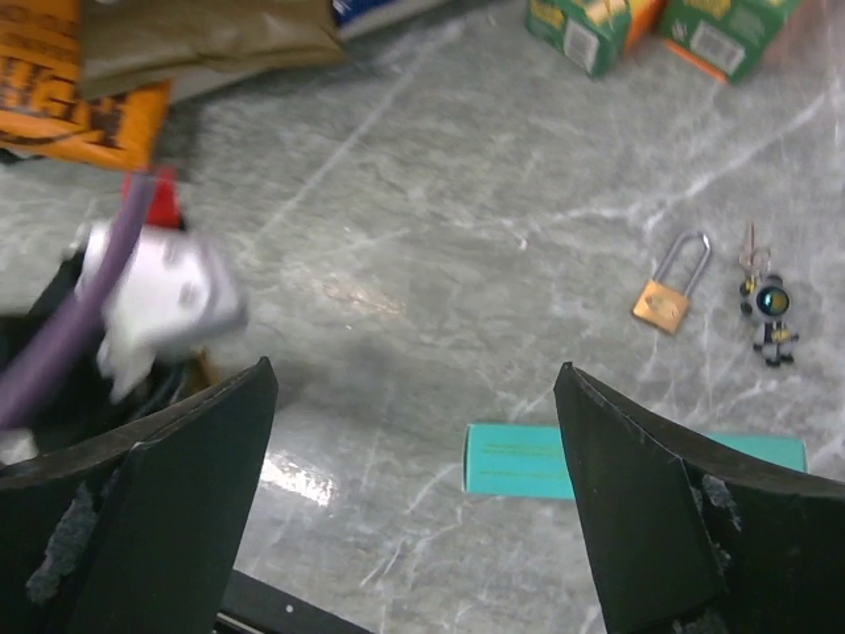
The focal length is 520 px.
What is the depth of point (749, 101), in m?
0.371
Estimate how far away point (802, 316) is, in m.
0.341
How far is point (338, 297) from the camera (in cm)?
37.9
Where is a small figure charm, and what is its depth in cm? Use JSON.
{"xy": [767, 303], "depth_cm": 32.4}
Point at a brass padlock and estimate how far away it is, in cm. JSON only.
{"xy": [662, 304], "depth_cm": 34.2}
